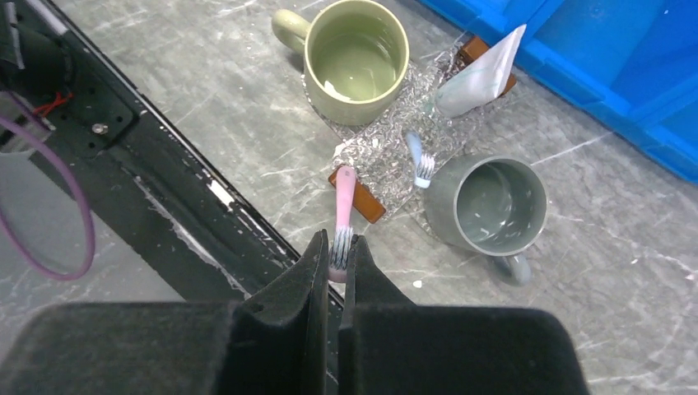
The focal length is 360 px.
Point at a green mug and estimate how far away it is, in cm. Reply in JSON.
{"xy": [486, 195], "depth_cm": 40.7}
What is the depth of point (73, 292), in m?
0.388
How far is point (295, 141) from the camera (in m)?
0.397
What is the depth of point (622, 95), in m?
0.380
